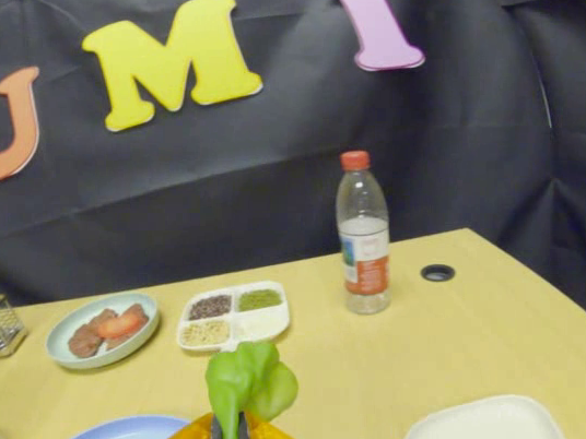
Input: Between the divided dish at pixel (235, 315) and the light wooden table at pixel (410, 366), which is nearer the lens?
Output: The light wooden table.
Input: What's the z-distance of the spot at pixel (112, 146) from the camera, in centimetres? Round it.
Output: 71 centimetres.
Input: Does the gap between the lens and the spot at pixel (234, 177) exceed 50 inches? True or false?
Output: False.
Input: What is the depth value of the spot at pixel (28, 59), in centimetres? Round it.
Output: 60 centimetres.
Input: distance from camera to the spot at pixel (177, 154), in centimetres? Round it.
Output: 73 centimetres.
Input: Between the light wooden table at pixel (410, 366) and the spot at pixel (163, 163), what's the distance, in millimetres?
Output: 657 millimetres.
